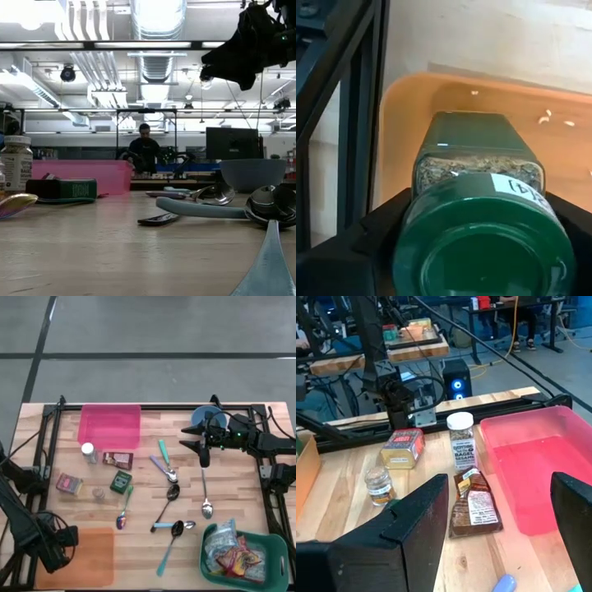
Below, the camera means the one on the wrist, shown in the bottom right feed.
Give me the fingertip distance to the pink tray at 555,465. 43.2cm.
